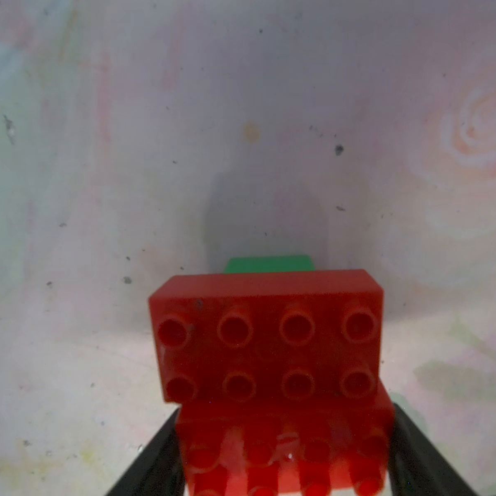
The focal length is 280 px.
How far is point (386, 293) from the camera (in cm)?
11.8
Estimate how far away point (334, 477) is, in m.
0.082
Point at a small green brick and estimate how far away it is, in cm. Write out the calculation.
Position in the image: (294, 262)
Endpoints: (226, 266), (312, 262)
Size in the image = sqrt((312 - 226)^2 + (266 - 262)^2) = 86 px
Actual size: about 3.4 cm
Depth = focal length * actual size / size in the image = 280 * 3.4 / 86 = 11.1 cm
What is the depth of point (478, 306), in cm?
12.0
